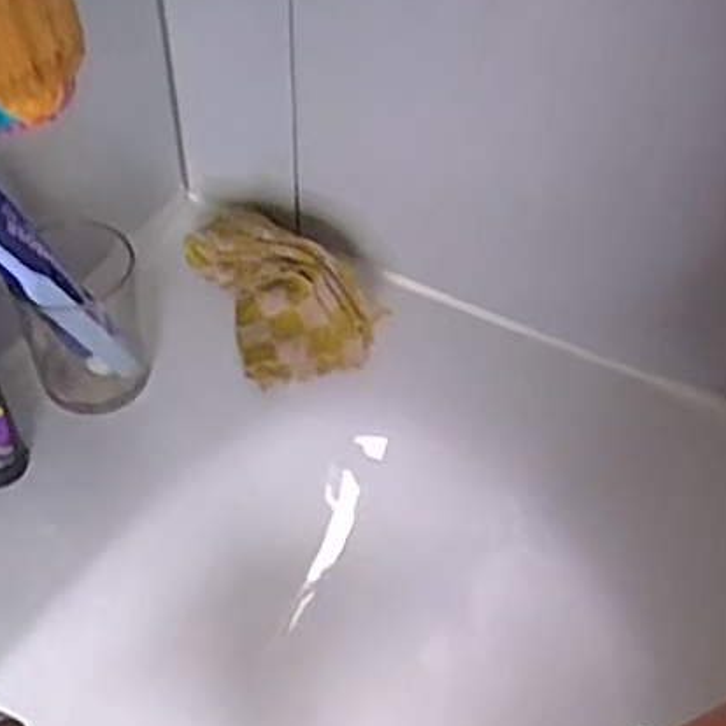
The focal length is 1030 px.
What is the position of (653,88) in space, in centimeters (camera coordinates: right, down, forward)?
(17.7, -16.7, 62.4)

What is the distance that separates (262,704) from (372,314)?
0.254 m

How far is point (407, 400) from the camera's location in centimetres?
66.7

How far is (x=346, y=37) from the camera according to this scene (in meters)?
0.628

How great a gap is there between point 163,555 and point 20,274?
19.9 cm

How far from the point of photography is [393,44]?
2.068 feet

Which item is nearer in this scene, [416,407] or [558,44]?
[558,44]

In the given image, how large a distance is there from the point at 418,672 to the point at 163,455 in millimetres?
213

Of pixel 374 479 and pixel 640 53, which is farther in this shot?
pixel 374 479

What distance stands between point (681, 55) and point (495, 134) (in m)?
0.133

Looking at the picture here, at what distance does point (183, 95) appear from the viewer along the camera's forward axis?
699 millimetres

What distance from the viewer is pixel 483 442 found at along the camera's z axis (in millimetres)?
665

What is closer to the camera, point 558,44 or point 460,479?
point 558,44

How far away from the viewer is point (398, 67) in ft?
2.110

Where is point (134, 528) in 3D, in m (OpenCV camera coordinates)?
(-0.138, 0.100, 0.627)

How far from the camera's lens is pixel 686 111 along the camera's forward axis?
64.4 centimetres

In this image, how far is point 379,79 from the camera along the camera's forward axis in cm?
65.1

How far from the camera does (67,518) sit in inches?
24.04

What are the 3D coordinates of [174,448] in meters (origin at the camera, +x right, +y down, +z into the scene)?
(-0.114, 0.051, 0.628)

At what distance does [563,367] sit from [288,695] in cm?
27.1

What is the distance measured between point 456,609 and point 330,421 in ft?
0.474
